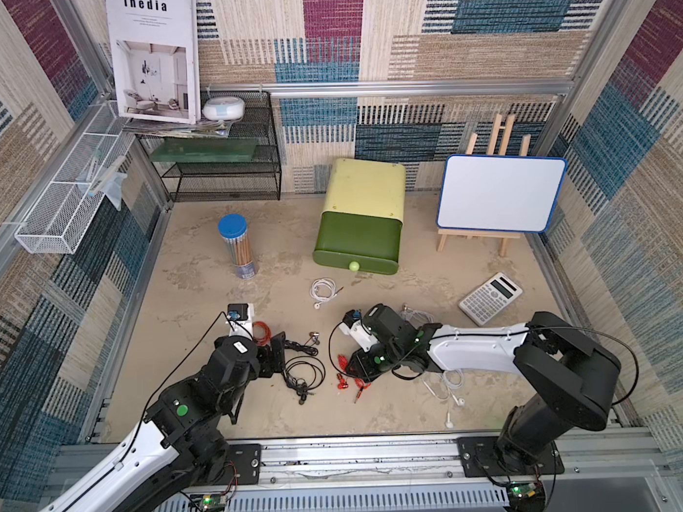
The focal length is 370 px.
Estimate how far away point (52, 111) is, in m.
0.773
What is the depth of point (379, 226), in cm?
91.1
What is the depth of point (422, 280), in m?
1.025
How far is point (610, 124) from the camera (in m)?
0.864
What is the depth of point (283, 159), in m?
1.158
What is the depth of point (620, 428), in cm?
81.2
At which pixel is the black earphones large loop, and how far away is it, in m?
(302, 374), 0.867 m
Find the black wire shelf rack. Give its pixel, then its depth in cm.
(233, 153), 95.5 cm
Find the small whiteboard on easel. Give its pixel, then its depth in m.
(503, 194), 0.956 m
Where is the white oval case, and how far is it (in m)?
(223, 108), 0.883 m
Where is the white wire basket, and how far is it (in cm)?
(93, 171), 80.2 cm
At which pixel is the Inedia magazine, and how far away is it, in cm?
(154, 26), 77.2 cm
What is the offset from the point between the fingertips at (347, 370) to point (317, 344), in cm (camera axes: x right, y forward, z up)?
-7.1, 4.2, 4.6
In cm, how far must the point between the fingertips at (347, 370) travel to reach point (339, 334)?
10.0
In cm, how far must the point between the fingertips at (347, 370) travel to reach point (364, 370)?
10.8
